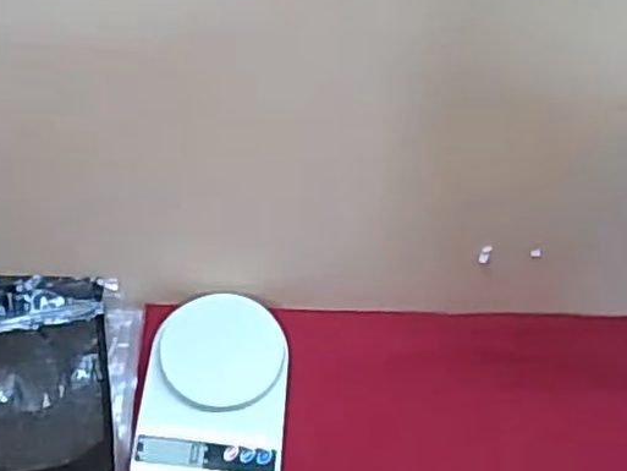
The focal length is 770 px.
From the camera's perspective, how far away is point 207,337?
0.733 m

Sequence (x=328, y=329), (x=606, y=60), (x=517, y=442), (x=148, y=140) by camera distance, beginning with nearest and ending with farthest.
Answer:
(x=606, y=60) → (x=148, y=140) → (x=517, y=442) → (x=328, y=329)

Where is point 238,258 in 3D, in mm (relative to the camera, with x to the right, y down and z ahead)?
(-73, 22, 753)

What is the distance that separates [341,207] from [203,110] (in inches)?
6.05

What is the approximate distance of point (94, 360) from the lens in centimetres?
71.1

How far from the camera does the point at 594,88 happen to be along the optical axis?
2.072 ft

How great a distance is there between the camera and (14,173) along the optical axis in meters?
0.709

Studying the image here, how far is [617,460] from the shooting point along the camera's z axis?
72.6cm

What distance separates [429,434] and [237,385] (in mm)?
230

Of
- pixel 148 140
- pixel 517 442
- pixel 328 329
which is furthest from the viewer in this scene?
pixel 328 329

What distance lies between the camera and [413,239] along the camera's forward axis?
2.392 feet

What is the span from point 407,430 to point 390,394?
0.040 meters

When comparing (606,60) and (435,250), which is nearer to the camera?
(606,60)

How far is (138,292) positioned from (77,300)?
5.9 cm

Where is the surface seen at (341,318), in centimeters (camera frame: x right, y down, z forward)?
(3.0, 9.2, 88.0)

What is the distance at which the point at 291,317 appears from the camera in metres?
0.896

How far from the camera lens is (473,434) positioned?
81.0cm

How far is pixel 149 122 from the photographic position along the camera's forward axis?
0.705 metres

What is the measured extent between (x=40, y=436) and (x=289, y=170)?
1.036ft

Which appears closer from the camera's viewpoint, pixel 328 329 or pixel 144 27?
pixel 144 27

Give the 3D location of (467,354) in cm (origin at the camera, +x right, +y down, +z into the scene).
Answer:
(16.0, 12.3, 83.0)

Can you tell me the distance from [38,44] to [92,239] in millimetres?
193

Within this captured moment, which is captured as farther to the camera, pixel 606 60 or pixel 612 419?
pixel 612 419
